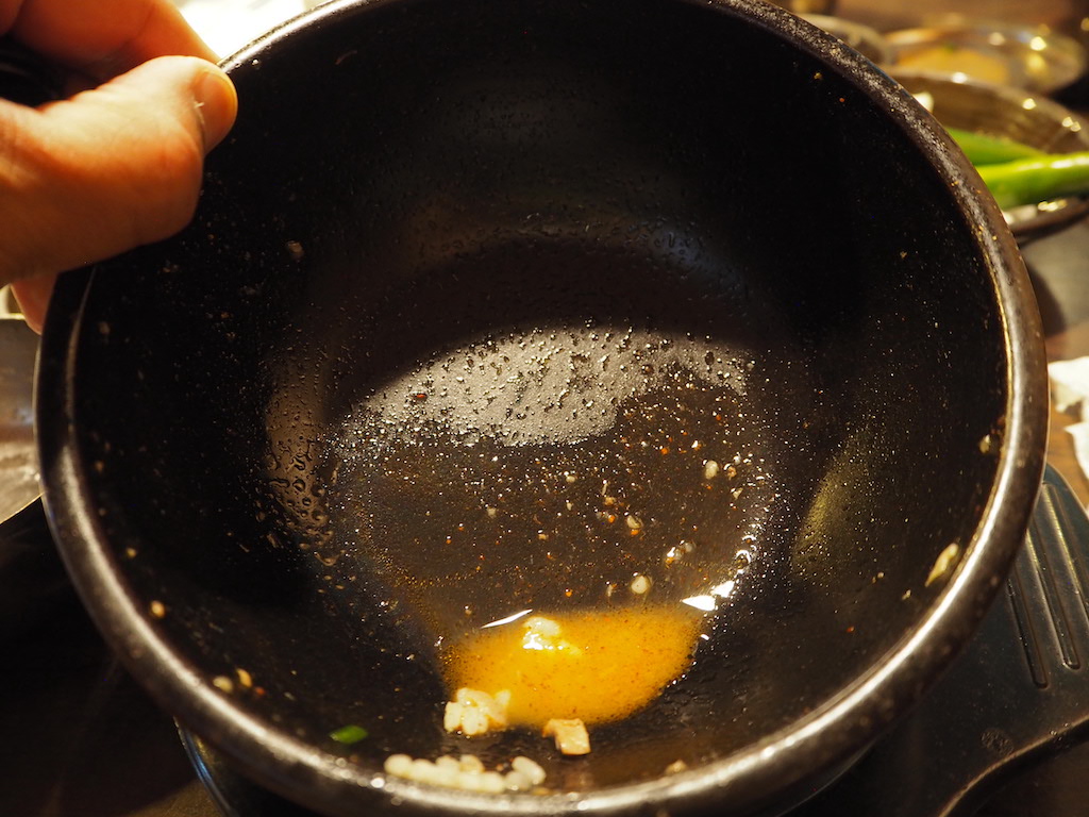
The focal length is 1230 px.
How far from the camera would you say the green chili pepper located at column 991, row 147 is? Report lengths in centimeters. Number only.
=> 32.1
